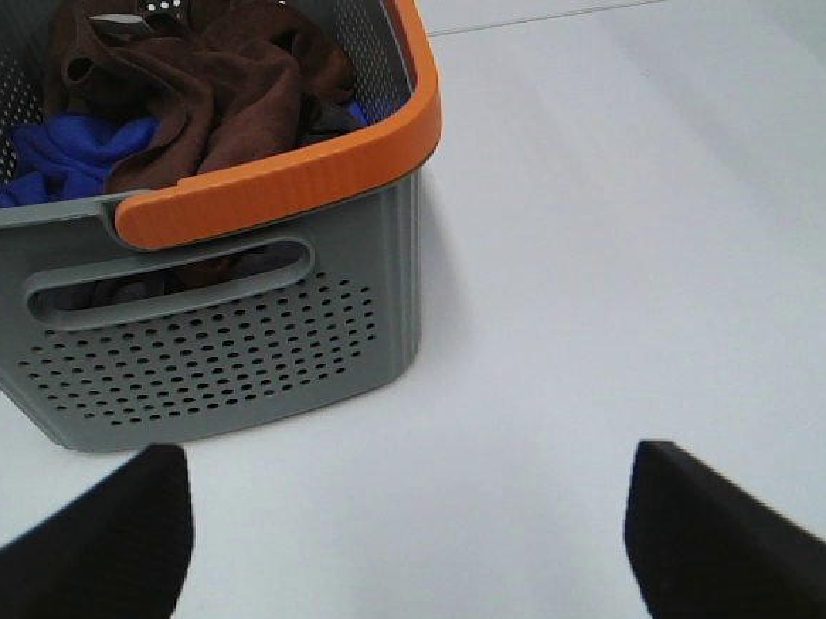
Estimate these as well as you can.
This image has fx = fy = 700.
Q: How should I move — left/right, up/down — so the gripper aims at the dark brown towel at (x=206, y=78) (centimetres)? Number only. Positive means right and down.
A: (-12.9, -4.9)
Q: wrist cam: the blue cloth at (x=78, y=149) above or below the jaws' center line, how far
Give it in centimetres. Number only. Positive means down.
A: -0.8
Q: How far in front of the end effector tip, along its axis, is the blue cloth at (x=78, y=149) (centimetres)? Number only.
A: 35.9
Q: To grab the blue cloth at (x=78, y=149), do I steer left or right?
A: left
